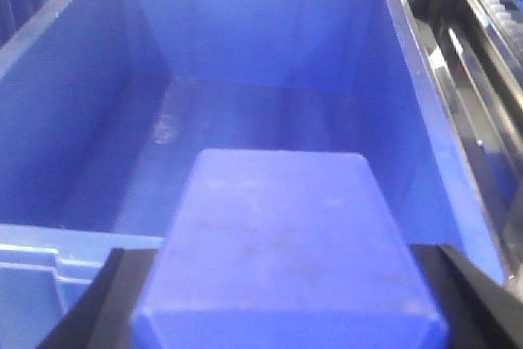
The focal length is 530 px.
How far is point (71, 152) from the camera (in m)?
0.538
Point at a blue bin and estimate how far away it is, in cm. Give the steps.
Location: (286, 299)
Edge pixels: (147, 280), (423, 280)
Apparent size = 423 - 147 = 276 px
Actual size: about 3.8 cm
Distance from the camera = focal length * actual size / apparent size = 530 * 3.8 / 276 = 7.3 cm
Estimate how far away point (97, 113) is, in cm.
60.5
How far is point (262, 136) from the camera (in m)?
0.638
